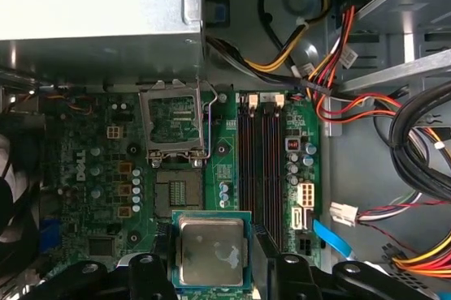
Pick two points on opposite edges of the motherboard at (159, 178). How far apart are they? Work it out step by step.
True span ≈ 23.3 cm
Edges: (45, 183), (318, 172)
Span in pixels = √((318 - 45)² + (183 - 172)²) = 273 px
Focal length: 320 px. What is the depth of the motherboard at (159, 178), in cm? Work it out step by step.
Distance = focal length · true span / span in pixels = 320 · 23.3 / 273 = 27.3 cm
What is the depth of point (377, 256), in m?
0.268
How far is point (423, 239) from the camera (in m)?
0.266
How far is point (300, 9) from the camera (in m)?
0.282
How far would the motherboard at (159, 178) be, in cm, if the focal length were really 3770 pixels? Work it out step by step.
Distance = focal length · true span / span in pixels = 3770 · 23.3 / 273 = 321.8 cm
